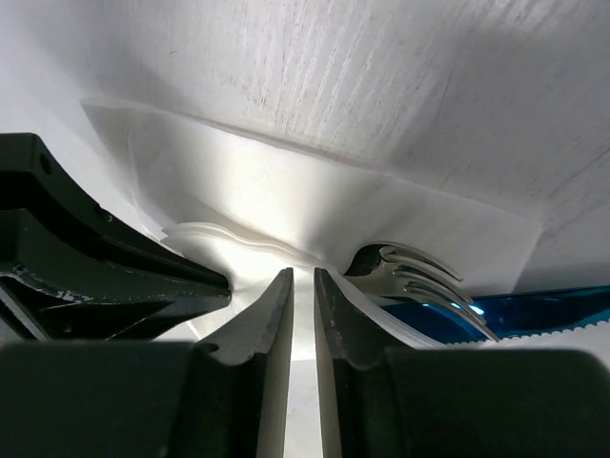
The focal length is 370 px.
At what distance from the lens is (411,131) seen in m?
0.101

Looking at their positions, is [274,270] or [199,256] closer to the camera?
[274,270]

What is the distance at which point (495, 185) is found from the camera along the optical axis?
96 mm

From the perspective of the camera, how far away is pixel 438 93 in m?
0.091

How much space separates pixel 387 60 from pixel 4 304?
0.134 meters

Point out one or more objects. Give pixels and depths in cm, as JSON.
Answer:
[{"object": "fork", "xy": [410, 272], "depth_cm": 12.6}]

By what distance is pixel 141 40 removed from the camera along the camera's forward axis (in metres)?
0.144

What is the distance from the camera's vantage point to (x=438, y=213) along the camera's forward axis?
0.109m

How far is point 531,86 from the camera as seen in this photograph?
79 millimetres

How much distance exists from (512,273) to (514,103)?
4.9 cm

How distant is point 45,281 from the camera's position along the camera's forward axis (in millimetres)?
110

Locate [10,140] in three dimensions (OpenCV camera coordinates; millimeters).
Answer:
(-100, -31, 124)

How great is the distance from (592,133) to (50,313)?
0.174 m

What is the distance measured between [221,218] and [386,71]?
0.111 meters

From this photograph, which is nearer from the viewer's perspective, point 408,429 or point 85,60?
point 408,429

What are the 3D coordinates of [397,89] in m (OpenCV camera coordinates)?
(0.024, -0.038, 0.097)

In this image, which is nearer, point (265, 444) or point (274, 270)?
point (265, 444)

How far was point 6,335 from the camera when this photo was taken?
0.413 ft
